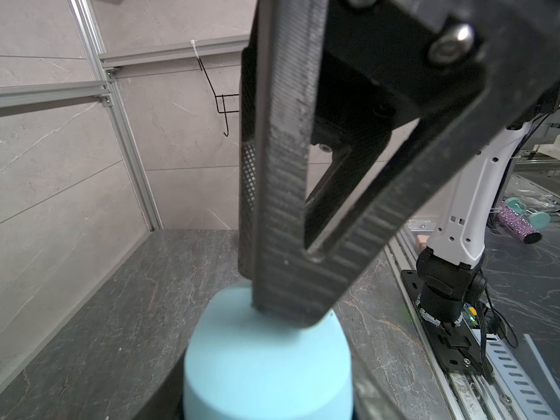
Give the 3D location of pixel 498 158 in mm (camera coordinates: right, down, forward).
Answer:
(265, -59, 293)

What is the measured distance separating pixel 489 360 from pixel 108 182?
35.67 inches

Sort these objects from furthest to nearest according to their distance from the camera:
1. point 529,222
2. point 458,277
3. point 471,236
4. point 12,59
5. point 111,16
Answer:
1. point 529,222
2. point 111,16
3. point 12,59
4. point 458,277
5. point 471,236

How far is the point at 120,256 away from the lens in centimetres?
69.2

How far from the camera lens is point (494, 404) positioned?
13.77 inches

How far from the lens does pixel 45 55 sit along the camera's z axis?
18.83 inches

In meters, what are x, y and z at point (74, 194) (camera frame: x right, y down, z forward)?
(-0.501, -0.036, 0.548)

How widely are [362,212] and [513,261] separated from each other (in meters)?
0.736

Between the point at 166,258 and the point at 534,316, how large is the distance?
81.5cm

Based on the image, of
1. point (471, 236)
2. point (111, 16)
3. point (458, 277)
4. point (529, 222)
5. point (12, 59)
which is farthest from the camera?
point (529, 222)

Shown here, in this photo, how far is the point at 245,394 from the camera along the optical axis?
0.050 m

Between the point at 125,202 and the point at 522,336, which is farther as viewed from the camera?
the point at 125,202

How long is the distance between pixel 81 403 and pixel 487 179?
0.666 m

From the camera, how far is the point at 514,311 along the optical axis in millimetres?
464

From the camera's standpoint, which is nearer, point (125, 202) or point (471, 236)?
point (471, 236)

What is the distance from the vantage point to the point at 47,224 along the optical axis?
492mm

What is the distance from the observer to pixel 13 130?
42.7cm

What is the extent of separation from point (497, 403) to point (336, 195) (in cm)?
45.5

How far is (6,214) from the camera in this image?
420mm

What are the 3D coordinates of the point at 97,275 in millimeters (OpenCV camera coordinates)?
(-489, 164, 615)

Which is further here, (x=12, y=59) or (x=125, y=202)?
(x=125, y=202)

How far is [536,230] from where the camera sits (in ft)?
1.970
